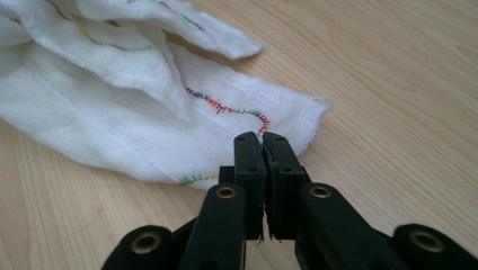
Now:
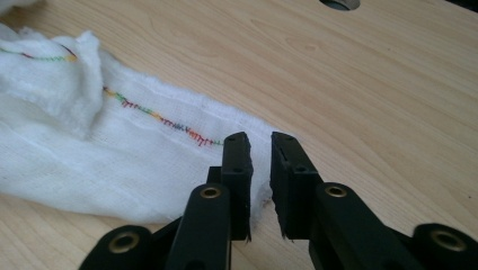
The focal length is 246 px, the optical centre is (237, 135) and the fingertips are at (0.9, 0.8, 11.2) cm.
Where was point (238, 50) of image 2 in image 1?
[444, 86]
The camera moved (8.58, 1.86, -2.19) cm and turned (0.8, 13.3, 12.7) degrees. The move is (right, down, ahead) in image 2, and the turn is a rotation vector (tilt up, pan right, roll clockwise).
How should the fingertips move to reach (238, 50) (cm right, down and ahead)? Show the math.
In image 1: (444, 86)
Lens distortion: small
Without the rotation = (444, 86) rotated by (-0.8, -13.3, -12.7) degrees = (349, 64)
Disparity in x = 349 − 238 = 111 px
Pixels from centre = 349 − 237 = 112 px
Depth = (focal length × move right − pixels from centre × move ahead) ÷ disparity = (246 × 8.58 − 112 × (-2.19)) ÷ 111 = (2110.68 − (-245.28)) ÷ 111 = 2355.96 ÷ 111 = 21.2 cm
Right of the camera ≈ 0.0 cm
Down from the camera ≈ -7.5 cm
Offset = (right, down, depth) − fingertips = (0.0, -7.5, 21.2) − (0.9, 0.8, 11.2) = (-0.9, -8.3, 10.0) cm
If I closed now, would that point be between the fingertips? no
